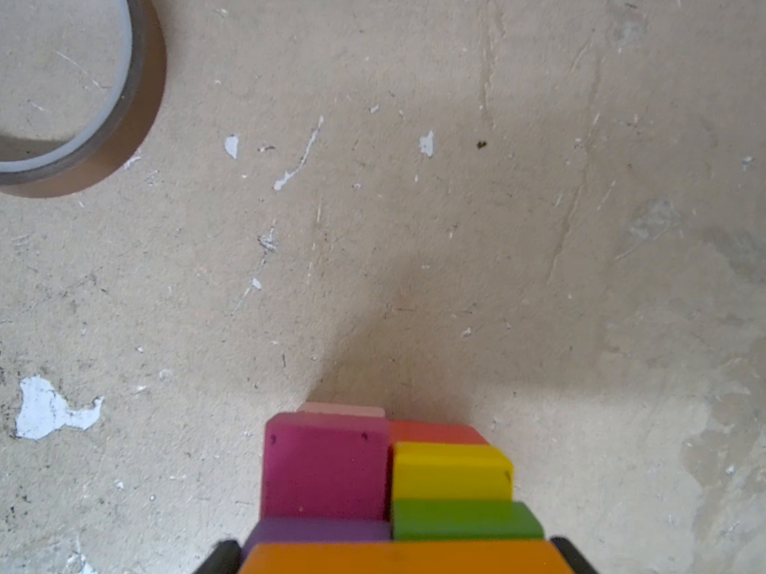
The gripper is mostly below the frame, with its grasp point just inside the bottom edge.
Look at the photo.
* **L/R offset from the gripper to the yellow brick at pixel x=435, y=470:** 11mm right.
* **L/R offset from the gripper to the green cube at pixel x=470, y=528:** 17mm right.
